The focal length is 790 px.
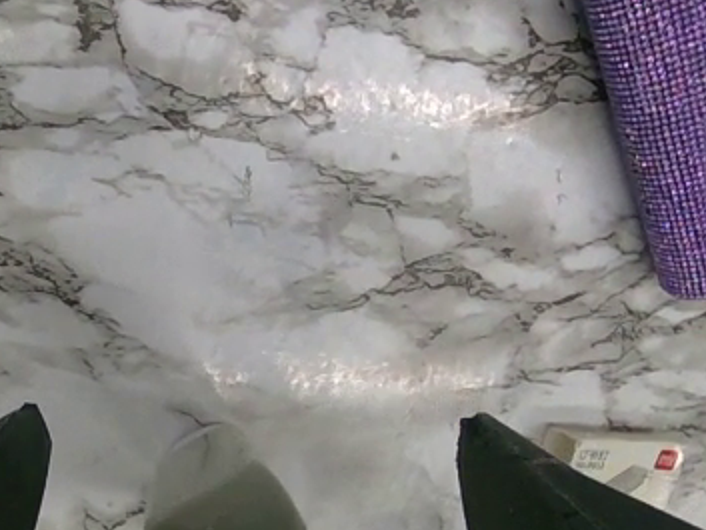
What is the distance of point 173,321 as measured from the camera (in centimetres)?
23.5

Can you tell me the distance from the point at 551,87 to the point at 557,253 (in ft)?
0.18

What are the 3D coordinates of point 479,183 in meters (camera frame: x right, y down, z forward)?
(0.041, -0.026, 0.265)

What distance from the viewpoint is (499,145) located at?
10.41 inches

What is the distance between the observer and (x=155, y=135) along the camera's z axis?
22.2 cm

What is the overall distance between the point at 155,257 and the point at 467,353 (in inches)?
4.50

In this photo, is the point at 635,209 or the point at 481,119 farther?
the point at 635,209

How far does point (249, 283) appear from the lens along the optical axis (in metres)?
0.24

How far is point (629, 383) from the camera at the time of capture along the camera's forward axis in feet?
1.01

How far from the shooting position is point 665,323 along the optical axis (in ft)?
1.01

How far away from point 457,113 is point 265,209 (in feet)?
0.23

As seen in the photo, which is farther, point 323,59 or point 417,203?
point 417,203

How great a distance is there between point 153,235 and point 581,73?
0.493ft

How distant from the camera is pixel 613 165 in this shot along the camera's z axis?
28.3cm

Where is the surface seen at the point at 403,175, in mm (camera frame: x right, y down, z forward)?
(15, -28, 254)

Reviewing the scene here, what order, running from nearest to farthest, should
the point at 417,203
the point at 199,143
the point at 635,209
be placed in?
the point at 199,143 → the point at 417,203 → the point at 635,209

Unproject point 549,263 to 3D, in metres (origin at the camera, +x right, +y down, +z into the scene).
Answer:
(0.068, 0.000, 0.282)

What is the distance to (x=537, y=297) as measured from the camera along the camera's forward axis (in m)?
0.28

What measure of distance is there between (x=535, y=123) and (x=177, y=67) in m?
0.12

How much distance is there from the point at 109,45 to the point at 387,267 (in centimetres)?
10.8

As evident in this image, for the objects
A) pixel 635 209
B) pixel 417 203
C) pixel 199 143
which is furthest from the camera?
pixel 635 209

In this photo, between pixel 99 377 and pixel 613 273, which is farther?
pixel 613 273

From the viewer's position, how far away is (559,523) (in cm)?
9.6
